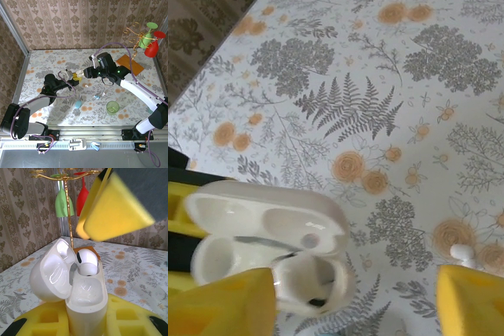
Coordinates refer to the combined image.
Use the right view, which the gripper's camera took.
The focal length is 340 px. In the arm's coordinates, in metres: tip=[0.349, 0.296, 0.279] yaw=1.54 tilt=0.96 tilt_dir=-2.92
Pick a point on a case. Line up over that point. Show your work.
Case: pixel (272, 245)
Spot straight below the gripper: (452, 313)
Gap right in the picture ≈ -0.036 m
Gap up in the picture ≈ 0.016 m
Picture right, in the arm's axes = (cos(yaw), sin(yaw)) = (cos(1.54), sin(1.54)) = (0.031, 1.000)
Picture up, in the arm's axes = (-sin(yaw), cos(yaw)) = (-1.000, 0.031)
Move = gap right * picture right + gap up * picture up = -0.036 * (0.031, 1.000) + 0.016 * (-1.000, 0.031) = (-0.017, -0.036) m
New position = tip + move = (0.349, 0.296) + (-0.017, -0.036) = (0.332, 0.260) m
Distance to move = sqrt((-0.017)^2 + (-0.036)^2) = 0.040 m
Already lined up (within 0.02 m)? 0.040 >= 0.02, so no
